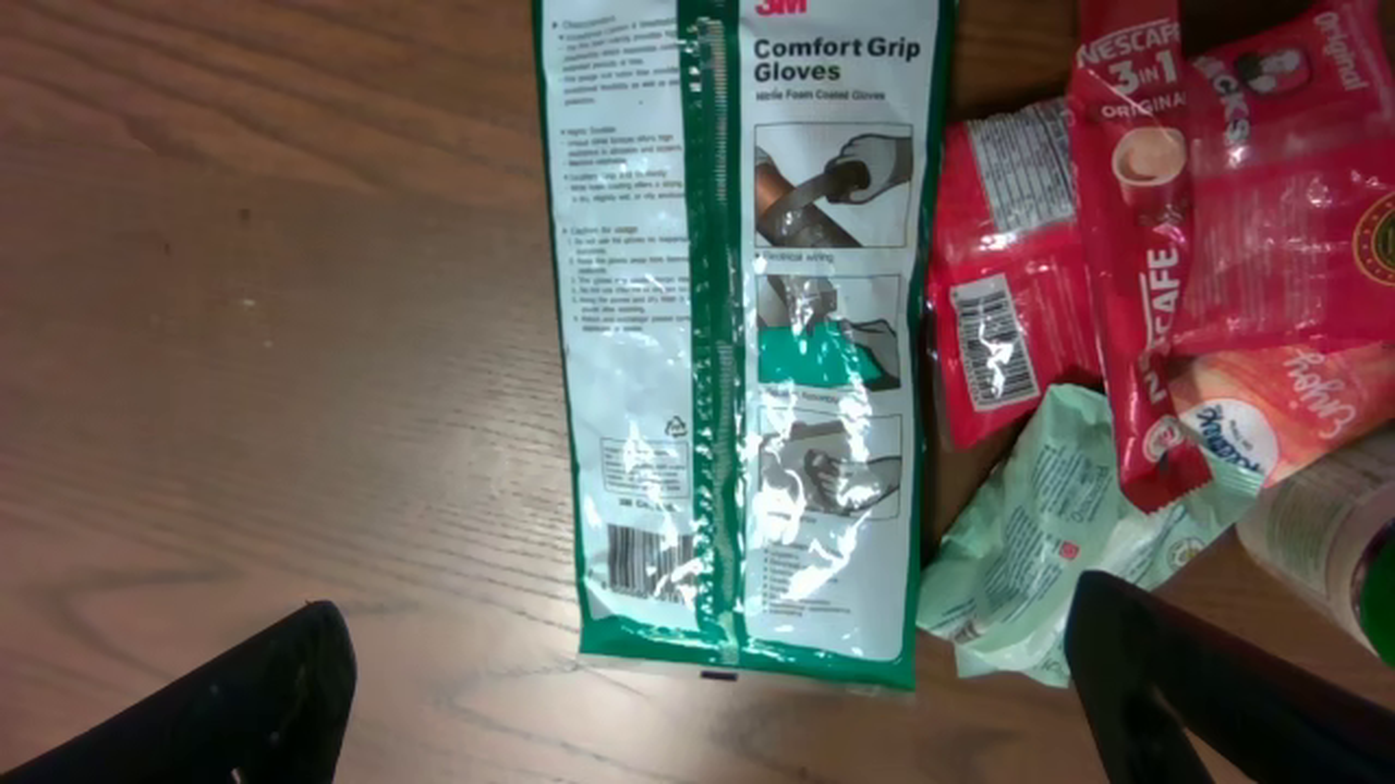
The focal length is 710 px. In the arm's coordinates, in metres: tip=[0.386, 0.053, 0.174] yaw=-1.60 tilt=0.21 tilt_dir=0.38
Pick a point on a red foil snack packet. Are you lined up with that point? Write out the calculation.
Red foil snack packet: pixel (1125, 96)
Going straight down, the gripper lands at: (732, 382)
Error right in the picture ≈ 0.111 m
Error up in the picture ≈ 0.092 m
Picture right, in the arm's axes = (cos(yaw), sin(yaw)) = (cos(-1.60), sin(-1.60)) = (-0.029, -1.000)
Picture up, in the arm's axes = (-sin(yaw), cos(yaw)) = (1.000, -0.029)
Move = error right × picture right + error up × picture up = 0.111 × (-0.029, -1.000) + 0.092 × (1.000, -0.029) = (0.089, -0.114) m
Goal = tip + move = (0.386, 0.053) + (0.089, -0.114) = (0.475, -0.061) m
Distance to move = √(0.089² + (-0.114)²) = 0.145 m
Lined up (within 0.02 m)? 0.145 ≥ 0.02, so no
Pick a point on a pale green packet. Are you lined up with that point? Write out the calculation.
Pale green packet: pixel (1049, 523)
Going straight down, the gripper lands at: (732, 382)
Error right in the picture ≈ 0.105 m
Error up in the picture ≈ -0.039 m
Picture right, in the arm's axes = (cos(yaw), sin(yaw)) = (cos(-1.60), sin(-1.60)) = (-0.029, -1.000)
Picture up, in the arm's axes = (-sin(yaw), cos(yaw)) = (1.000, -0.029)
Move = error right × picture right + error up × picture up = 0.105 × (-0.029, -1.000) + (-0.039) × (1.000, -0.029) = (-0.042, -0.104) m
Goal = tip + move = (0.386, 0.053) + (-0.042, -0.104) = (0.344, -0.051) m
Distance to move = √((-0.042)² + (-0.104)²) = 0.112 m
Lined up (within 0.02 m)? 0.112 ≥ 0.02, so no
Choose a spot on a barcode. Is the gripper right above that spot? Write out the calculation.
Barcode: pixel (999, 377)
Going straight down, the gripper lands at: (732, 382)
Error right in the picture ≈ 0.088 m
Error up in the picture ≈ 0.007 m
Picture right, in the arm's axes = (cos(yaw), sin(yaw)) = (cos(-1.60), sin(-1.60)) = (-0.029, -1.000)
Picture up, in the arm's axes = (-sin(yaw), cos(yaw)) = (1.000, -0.029)
Move = error right × picture right + error up × picture up = 0.088 × (-0.029, -1.000) + 0.007 × (1.000, -0.029) = (0.004, -0.088) m
Goal = tip + move = (0.386, 0.053) + (0.004, -0.088) = (0.390, -0.035) m
Distance to move = √(0.004² + (-0.088)²) = 0.088 m
Lined up (within 0.02 m)? 0.088 ≥ 0.02, so no
